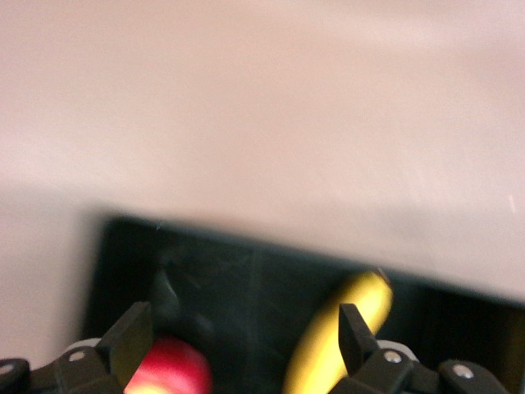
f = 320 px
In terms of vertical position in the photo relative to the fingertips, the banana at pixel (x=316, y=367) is further down.
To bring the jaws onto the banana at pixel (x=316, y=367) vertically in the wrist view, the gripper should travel 89 mm down.
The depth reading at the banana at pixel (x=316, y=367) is 270 mm.
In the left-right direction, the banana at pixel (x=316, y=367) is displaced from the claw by 54 mm right.
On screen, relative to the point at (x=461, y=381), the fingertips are higher.
